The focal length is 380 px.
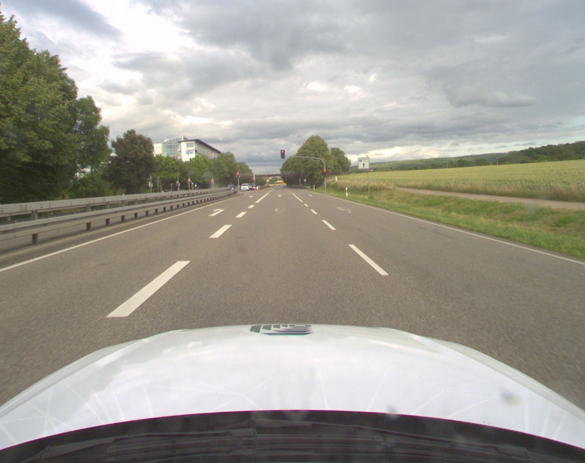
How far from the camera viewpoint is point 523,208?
16061 mm

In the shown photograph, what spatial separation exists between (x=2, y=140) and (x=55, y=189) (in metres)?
8.10

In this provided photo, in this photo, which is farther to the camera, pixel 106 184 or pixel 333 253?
pixel 106 184

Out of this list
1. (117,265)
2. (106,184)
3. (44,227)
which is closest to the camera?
(117,265)

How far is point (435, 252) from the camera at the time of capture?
8.08 metres

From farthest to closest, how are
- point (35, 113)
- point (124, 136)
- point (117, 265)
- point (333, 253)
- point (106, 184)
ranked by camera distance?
1. point (124, 136)
2. point (106, 184)
3. point (35, 113)
4. point (333, 253)
5. point (117, 265)

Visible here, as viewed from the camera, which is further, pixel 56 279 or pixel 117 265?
pixel 117 265

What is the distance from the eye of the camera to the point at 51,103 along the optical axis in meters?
21.7

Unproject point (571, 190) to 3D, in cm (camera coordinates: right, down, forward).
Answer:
(1360, -206, 1893)

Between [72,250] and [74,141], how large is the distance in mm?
23053

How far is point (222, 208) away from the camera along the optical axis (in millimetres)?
23511

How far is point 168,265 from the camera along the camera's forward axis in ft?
23.2

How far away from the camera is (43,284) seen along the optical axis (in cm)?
594

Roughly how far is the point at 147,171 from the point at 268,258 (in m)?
46.9

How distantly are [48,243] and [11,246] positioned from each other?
1044 millimetres

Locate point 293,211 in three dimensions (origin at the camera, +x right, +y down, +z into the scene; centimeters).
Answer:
(1, -102, 1902)

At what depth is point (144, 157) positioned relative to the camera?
148 feet

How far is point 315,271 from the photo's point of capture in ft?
21.5

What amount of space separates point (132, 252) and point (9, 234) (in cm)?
255

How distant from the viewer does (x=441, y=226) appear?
12.4 meters

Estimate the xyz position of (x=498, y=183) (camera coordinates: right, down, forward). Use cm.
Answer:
(1433, -342, 2674)

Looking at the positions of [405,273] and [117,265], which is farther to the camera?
[117,265]

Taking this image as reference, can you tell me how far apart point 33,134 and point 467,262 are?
24.0 m
